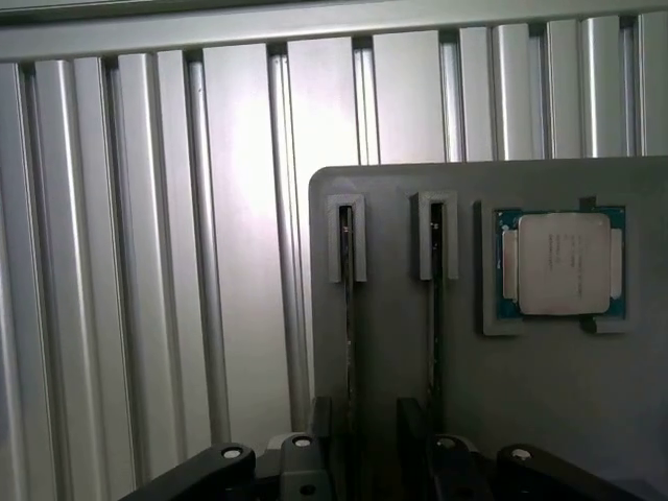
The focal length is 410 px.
Input: The grey parts tray at 550,385 is the goal: which vertical direction on screen gets the square silver processor there?
Output: down
Input: Would the square silver processor have to shift to the right or to the left to be centred horizontally in the shot?
Output: left
Input: Does the square silver processor span less than 6 centimeters in width? (Y/N)
Output: Y
Input: The camera is staying still. Which way should the grey parts tray at 550,385 move so it's centred from side to side in the photo?
Output: left
